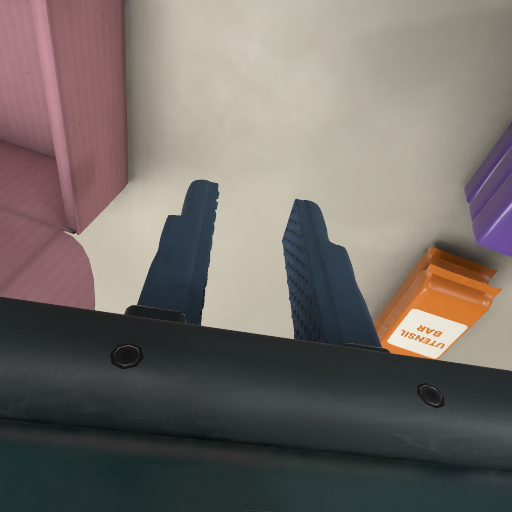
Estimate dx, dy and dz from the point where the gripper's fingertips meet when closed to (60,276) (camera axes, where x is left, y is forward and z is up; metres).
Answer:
(0.126, 0.098, -0.030)

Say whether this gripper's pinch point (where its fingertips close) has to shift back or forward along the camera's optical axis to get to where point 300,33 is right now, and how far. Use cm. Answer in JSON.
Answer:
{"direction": "forward", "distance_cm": 7.7}

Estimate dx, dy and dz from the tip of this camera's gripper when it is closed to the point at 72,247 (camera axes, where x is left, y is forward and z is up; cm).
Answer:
(12.7, 11.7, -1.1)

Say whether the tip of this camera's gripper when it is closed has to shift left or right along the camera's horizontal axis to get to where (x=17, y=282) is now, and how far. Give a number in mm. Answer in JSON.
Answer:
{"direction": "left", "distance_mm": 148}

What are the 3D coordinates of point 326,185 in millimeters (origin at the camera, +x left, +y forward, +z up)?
(-53, 289, 53)

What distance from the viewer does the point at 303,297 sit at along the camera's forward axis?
0.111 meters

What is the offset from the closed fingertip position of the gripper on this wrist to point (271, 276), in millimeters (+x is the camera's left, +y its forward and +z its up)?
(-16, 213, -37)

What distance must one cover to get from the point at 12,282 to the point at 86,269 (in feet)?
0.141

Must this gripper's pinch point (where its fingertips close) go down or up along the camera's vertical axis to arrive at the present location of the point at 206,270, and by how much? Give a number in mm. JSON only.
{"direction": "down", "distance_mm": 21}

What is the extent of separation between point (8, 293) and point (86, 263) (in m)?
0.048

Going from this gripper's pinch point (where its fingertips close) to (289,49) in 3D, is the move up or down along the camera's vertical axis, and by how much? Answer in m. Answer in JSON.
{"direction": "up", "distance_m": 0.109}

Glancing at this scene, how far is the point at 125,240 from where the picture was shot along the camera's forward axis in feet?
1.256

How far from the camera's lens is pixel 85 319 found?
0.062 meters

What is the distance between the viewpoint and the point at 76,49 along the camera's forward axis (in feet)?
0.690

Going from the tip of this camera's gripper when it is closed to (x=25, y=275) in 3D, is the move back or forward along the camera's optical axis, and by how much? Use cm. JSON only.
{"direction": "forward", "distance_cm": 9.4}

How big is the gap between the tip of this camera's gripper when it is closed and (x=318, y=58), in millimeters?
138

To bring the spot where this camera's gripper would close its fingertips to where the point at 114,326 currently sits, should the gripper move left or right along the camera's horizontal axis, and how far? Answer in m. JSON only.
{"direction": "left", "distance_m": 0.021}

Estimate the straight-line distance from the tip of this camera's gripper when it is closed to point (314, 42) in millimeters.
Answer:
140

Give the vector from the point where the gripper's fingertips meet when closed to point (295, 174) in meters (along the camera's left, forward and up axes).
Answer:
(-0.031, 0.137, 0.044)

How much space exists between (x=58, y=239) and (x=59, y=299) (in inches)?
2.12
